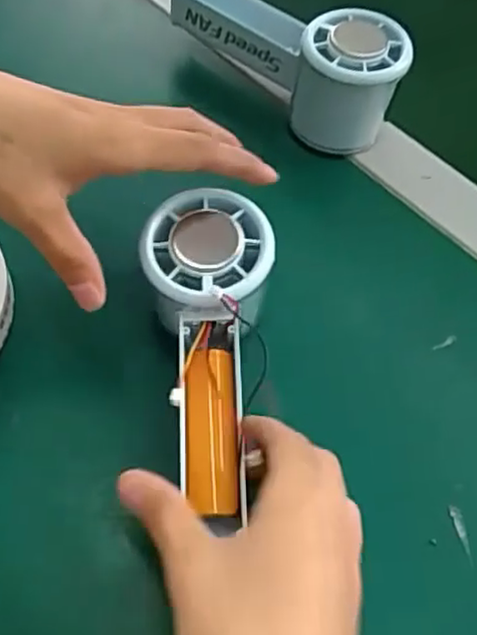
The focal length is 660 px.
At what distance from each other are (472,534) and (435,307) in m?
0.112

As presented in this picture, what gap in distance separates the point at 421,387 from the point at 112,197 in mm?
190

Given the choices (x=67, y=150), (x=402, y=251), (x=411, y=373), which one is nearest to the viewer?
(x=67, y=150)

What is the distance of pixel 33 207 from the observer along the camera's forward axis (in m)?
0.244

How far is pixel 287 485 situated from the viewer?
240 mm

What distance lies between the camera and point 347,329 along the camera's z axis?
0.349 m

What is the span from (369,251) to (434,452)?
116 millimetres

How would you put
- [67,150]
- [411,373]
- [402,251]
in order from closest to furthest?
[67,150]
[411,373]
[402,251]

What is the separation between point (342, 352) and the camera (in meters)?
0.342

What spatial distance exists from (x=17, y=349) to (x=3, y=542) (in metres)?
0.096

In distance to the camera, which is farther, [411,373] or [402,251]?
[402,251]

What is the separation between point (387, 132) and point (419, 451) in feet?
0.632

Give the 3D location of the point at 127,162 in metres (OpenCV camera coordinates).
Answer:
(-0.044, -0.061, 0.257)

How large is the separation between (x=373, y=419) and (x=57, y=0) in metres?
0.380

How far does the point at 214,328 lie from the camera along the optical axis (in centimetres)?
29.8

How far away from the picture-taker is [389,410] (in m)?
0.324

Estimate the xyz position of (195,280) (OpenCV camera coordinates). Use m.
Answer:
(-0.019, -0.016, 0.286)

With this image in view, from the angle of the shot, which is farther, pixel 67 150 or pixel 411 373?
pixel 411 373

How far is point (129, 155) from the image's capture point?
0.257 meters

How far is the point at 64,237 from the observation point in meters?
0.257

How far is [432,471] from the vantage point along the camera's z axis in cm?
31.0

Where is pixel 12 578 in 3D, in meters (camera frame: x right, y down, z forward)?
(-0.095, 0.110, 0.271)
